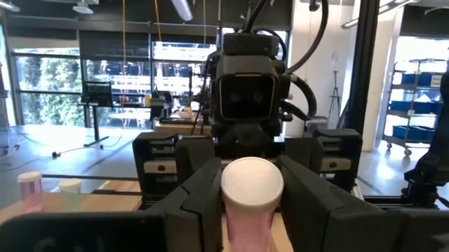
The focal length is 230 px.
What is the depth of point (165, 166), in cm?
19.5
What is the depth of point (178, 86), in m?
4.25
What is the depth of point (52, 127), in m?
4.27
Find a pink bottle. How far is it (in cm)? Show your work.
Position in the image: (251, 176)
Endpoints: (225, 204), (277, 204)
Apparent size = 277 - 225 = 52 px
Real size ≈ 2.0 cm
Distance = focal length · real size / apparent size = 230 · 2.0 / 52 = 8.8 cm
